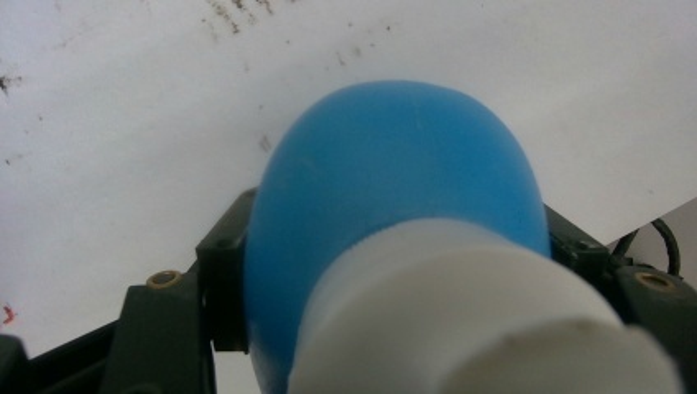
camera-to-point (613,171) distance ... 0.23m.
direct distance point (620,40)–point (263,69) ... 0.21m.
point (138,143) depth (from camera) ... 0.20m.
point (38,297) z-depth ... 0.21m.
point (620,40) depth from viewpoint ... 0.21m.
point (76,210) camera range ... 0.21m.
